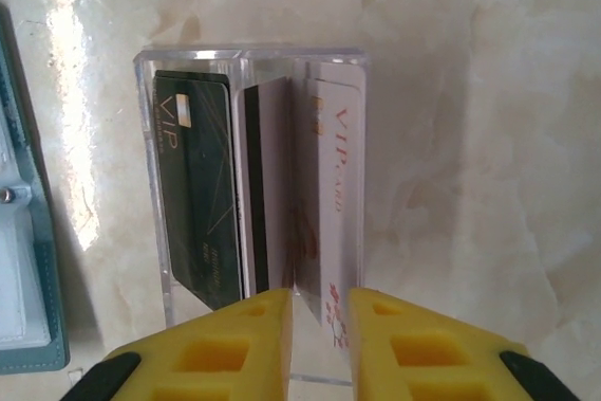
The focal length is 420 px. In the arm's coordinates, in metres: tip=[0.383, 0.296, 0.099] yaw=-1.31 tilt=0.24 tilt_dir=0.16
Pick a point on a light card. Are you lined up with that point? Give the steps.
Light card: pixel (334, 168)
Spot straight below the gripper: (316, 237)
Offset right in the image ≈ 0.005 m
Offset up in the image ≈ 0.024 m
Image right, in the arm's axes = (cos(yaw), sin(yaw)) = (cos(-1.31), sin(-1.31)) = (0.258, -0.966)
Image up, in the arm's axes = (-sin(yaw), cos(yaw)) = (0.966, 0.258)
Move = offset right × image right + offset up × image up = 0.005 × (0.258, -0.966) + 0.024 × (0.966, 0.258) = (0.024, 0.001) m
Target = tip + move = (0.383, 0.296) + (0.024, 0.001) = (0.407, 0.297) m
Length of the move = √(0.024² + 0.001²) = 0.024 m
Lined up (within 0.02 m)? 0.024 ≥ 0.02, so no
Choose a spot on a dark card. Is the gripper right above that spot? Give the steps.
Dark card: pixel (196, 200)
Spot straight below the gripper: (316, 237)
Offset right in the image ≈ -0.042 m
Offset up in the image ≈ 0.007 m
Image right, in the arm's axes = (cos(yaw), sin(yaw)) = (cos(-1.31), sin(-1.31)) = (0.258, -0.966)
Image up, in the arm's axes = (-sin(yaw), cos(yaw)) = (0.966, 0.258)
Move = offset right × image right + offset up × image up = -0.042 × (0.258, -0.966) + 0.007 × (0.966, 0.258) = (-0.004, 0.042) m
Target = tip + move = (0.383, 0.296) + (-0.004, 0.042) = (0.379, 0.338) m
Length of the move = √((-0.004)² + 0.042²) = 0.042 m
Lined up (within 0.02 m)? 0.042 ≥ 0.02, so no
